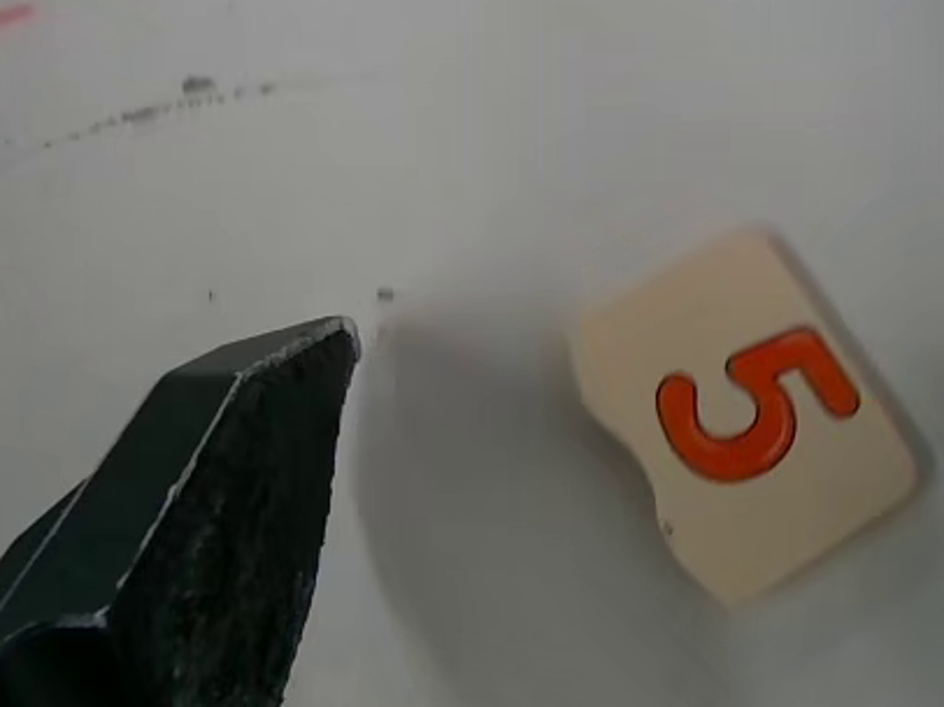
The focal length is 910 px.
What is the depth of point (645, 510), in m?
0.10
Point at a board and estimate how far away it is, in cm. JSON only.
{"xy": [712, 368], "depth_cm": 10.3}
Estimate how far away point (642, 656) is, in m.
0.10
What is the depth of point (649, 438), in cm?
10.1
